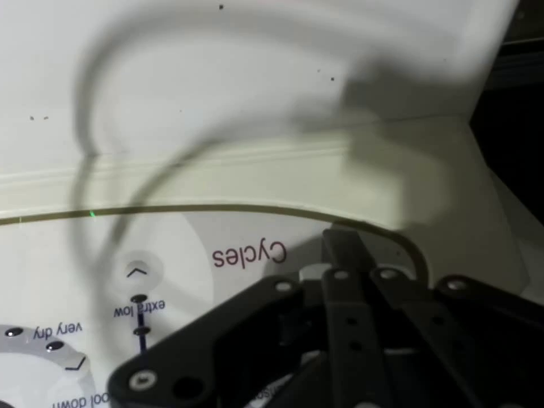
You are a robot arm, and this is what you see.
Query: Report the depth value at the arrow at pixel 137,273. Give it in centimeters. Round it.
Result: 17 cm.
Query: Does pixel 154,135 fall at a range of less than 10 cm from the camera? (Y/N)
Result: N.
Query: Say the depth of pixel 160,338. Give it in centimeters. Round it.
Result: 16 cm.
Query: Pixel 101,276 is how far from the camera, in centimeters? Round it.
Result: 16 cm.
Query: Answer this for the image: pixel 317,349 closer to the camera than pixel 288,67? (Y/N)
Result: Y.
